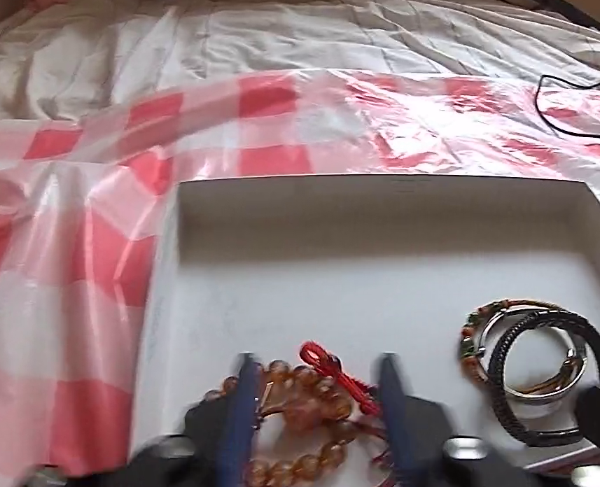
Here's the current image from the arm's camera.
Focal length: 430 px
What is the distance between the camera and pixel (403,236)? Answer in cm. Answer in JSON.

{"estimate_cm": 27.0}

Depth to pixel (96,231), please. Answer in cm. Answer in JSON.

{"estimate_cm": 24.4}

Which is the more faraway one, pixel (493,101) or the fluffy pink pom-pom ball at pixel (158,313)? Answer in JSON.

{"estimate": null}

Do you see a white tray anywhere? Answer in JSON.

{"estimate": true}

